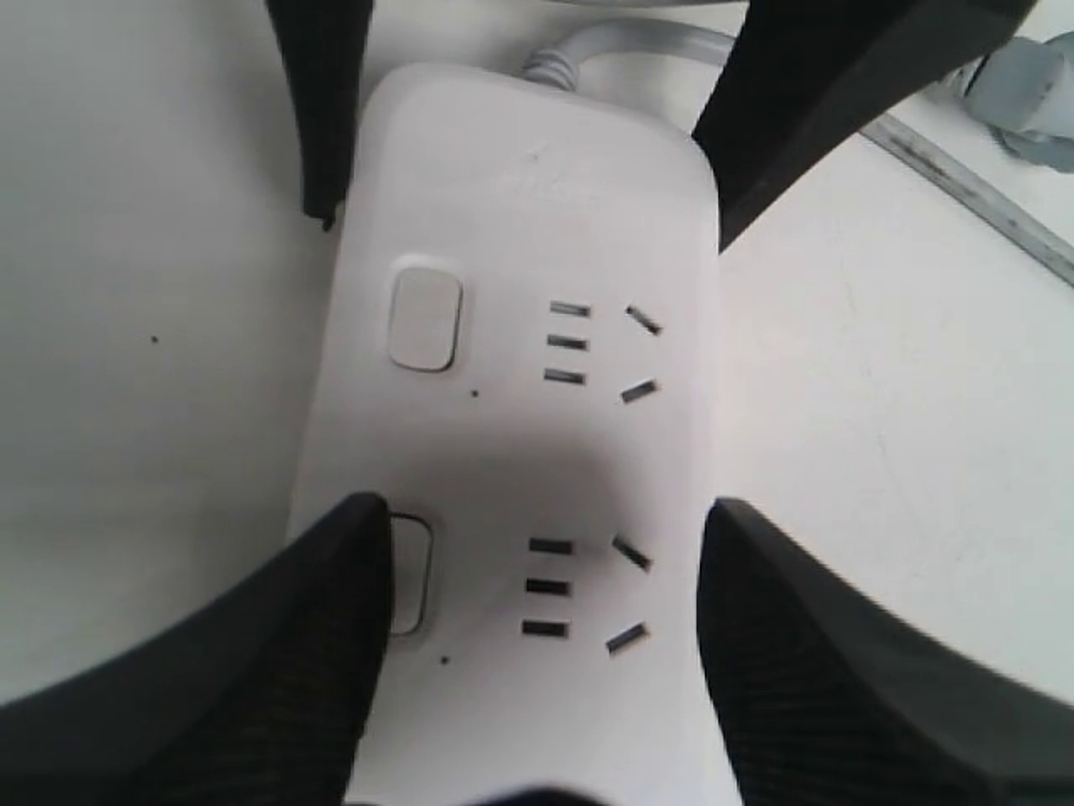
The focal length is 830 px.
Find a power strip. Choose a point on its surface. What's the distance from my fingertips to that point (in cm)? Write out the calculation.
Where the fingertips would meet: at (546, 600), depth: about 12.0 cm
Power strip: at (516, 390), depth: about 14.3 cm
Forward = object depth - fingertip depth = 14.3 - 12.0 = 2.3 cm
Right of the fingertips: about -0.5 cm
Down from the fingertips: about -3.0 cm
Distance = sqrt(forward^2 + right^2 + down^2) = sqrt(2.3^2 + (-0.5)^2 + (-3.0)^2) = 3.8 cm
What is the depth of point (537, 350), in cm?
14.6
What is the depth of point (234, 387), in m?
0.156
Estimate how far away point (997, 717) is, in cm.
6.4
